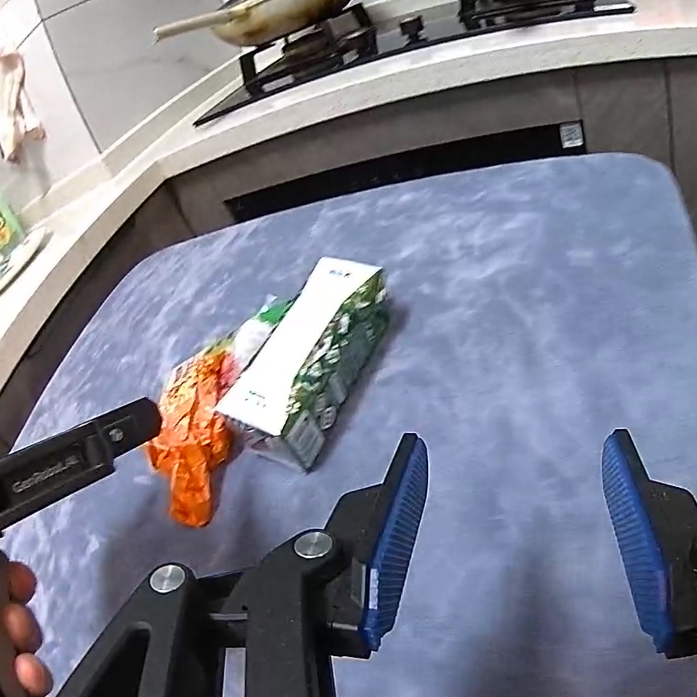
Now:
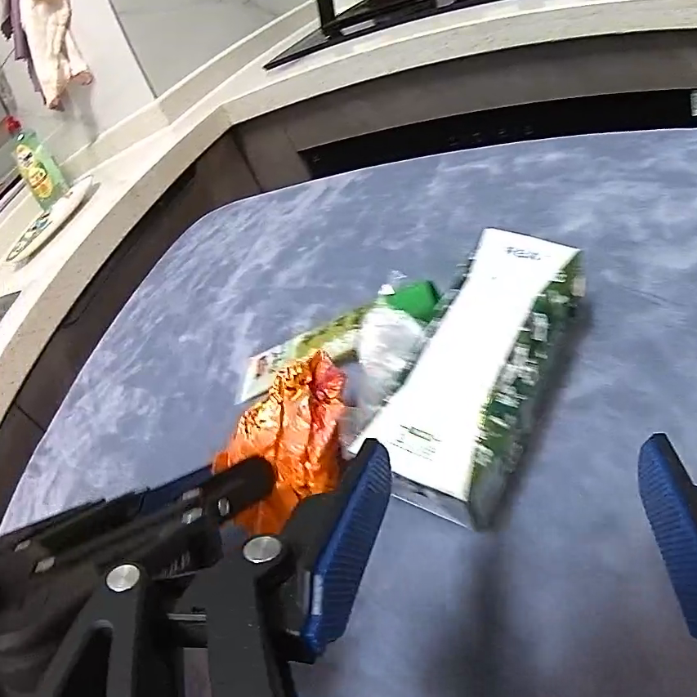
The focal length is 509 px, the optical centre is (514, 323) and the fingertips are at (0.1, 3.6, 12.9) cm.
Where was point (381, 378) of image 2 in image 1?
[242, 368]
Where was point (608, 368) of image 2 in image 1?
[408, 356]
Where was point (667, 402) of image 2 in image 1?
[446, 378]
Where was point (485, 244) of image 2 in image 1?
[317, 269]
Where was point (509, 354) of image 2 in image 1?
[318, 342]
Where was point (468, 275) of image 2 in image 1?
[301, 292]
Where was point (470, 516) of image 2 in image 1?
[296, 459]
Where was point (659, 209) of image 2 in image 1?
[475, 233]
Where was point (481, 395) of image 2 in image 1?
[295, 368]
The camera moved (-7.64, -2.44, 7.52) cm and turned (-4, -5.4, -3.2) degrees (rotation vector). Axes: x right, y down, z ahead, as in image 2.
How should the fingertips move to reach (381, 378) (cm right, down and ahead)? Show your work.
In image 1: (242, 368)
Lens distortion: too large to triangulate
Depth: about 21.2 cm
Right of the camera: about -5.7 cm
Down from the camera: about 2.4 cm
From the fingertips = (right, down, depth) - fingertips = (-5.7, 2.4, 21.2) - (0.1, 3.6, 12.9) = (-5.8, -1.2, 8.3) cm
If I closed now, would that point be between the fingertips? no
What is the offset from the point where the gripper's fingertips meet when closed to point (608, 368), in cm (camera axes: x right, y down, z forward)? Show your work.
In image 1: (408, 356)
Lens distortion: small
Corrected for the turn = (408, 356) rotated by (4, 5.4, 3.2) degrees = (457, 316)
Disparity in x = 457 - 608 = -151 px
Pixels from centre = 457 - 514 = -57 px
Depth = (focal length * move right - pixels from centre * move ahead) / disparity = (509 * (-7.64) - (-57) * 7.52) / (-151) = (-3888.76 - (-428.64)) / (-151) = -3460.12 / (-151) = 22.9 cm
Right of the camera = (x - centre x) * depth / focal length = (608 - 514) * 22.9 / 509 = 4.2 cm
Down from the camera = (y - centre y) * depth / focal length = (368 - 323) * 22.9 / 509 = 2.0 cm
From the fingertips = (right, down, depth) - fingertips = (4.2, 2.0, 22.9) - (0.1, 3.6, 12.9) = (4.1, -1.6, 10.0) cm
If I closed now, would that point be between the fingertips? no
